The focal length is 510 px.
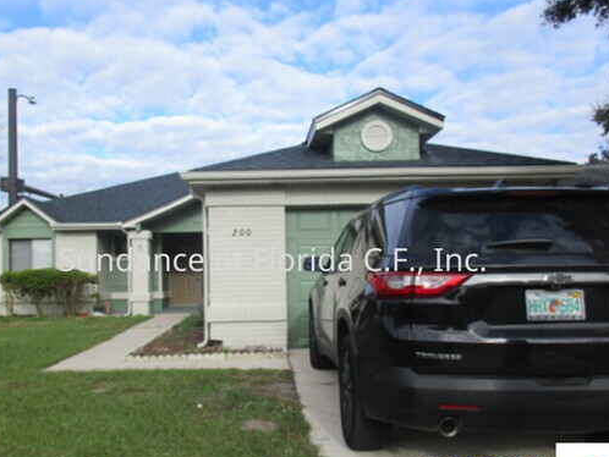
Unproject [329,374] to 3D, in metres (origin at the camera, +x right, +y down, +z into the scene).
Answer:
(0.30, 1.78, 6.15)

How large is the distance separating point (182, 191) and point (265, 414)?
1465 cm

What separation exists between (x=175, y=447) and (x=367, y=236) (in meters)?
2.10

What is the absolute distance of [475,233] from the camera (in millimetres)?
2961

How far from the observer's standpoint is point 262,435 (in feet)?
12.7

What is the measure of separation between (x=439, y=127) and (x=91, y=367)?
21.4ft

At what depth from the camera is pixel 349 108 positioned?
8.53 meters

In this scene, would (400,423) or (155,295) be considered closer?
(400,423)

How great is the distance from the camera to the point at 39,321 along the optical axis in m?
12.7

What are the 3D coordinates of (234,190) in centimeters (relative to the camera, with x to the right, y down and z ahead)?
(-108, -59, 779)

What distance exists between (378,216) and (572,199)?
119 centimetres

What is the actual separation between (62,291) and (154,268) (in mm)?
2597

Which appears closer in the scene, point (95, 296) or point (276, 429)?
point (276, 429)

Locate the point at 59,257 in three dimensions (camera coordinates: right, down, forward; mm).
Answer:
(-7293, 847, 14633)

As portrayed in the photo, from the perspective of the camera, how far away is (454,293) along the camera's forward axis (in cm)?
276

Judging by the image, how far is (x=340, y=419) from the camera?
170 inches

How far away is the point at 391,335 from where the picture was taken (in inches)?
112

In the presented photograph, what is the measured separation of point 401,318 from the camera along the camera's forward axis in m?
2.82

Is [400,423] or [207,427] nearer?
[400,423]

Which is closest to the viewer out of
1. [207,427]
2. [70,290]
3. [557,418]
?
[557,418]

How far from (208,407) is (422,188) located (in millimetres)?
2858

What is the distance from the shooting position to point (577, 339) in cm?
273

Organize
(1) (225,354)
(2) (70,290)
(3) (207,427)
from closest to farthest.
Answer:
(3) (207,427) → (1) (225,354) → (2) (70,290)
